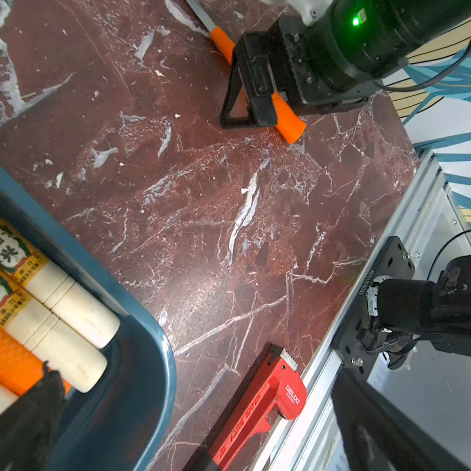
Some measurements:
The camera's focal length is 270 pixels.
**Question:** What's the lateral misalignment of the blue tray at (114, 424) relative to the jaws, in inches? Use a full sentence.
**Answer:** Compared with the fingertips, the blue tray sits off to the side by 2.2 inches to the left.

**Question:** Along the hand's up/down axis, how far is the blue tray from the gripper's pointing line, in inches? Use a full sentence.
**Answer:** In the eye-in-hand camera, the up/down gap between the gripper's aim and the blue tray is 4.2 inches down.

**Question:** What's the forward offset of the blue tray from the fingertips along the tool axis, in inches? Use a full sentence.
**Answer:** For the fingertips to be even with the blue tray, the arm must advance 1.8 inches.

